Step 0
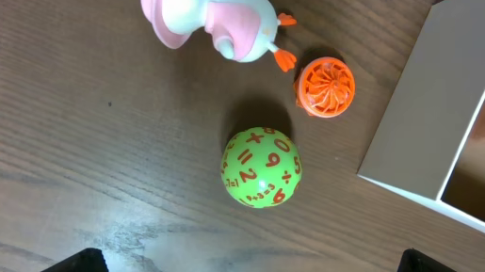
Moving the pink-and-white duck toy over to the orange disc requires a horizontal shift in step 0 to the right.
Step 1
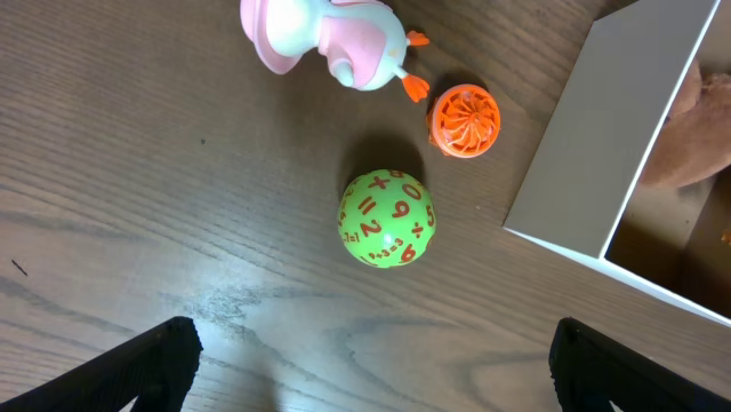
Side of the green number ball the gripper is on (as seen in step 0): left
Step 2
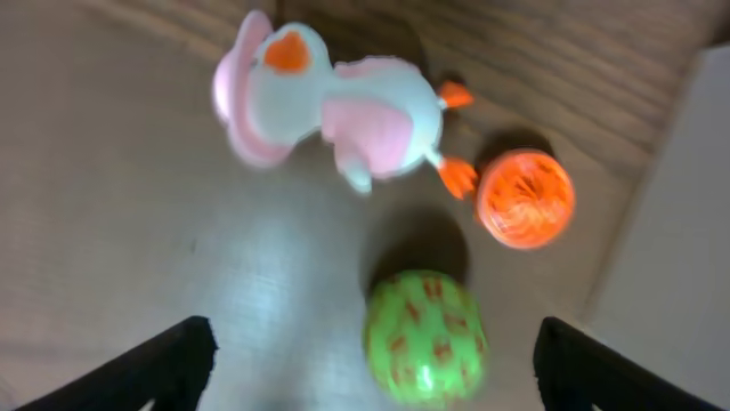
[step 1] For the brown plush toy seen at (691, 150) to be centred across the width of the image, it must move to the left.
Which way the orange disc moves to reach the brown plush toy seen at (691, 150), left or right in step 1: right.
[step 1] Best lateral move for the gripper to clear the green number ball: left.
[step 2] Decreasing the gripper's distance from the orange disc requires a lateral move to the right.
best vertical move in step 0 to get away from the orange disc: down
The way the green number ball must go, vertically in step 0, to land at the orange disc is up.
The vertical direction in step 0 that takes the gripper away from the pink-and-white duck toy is down.
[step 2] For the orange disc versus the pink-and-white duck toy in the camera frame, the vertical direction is down.
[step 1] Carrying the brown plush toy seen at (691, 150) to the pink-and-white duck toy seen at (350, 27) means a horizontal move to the left in the frame.
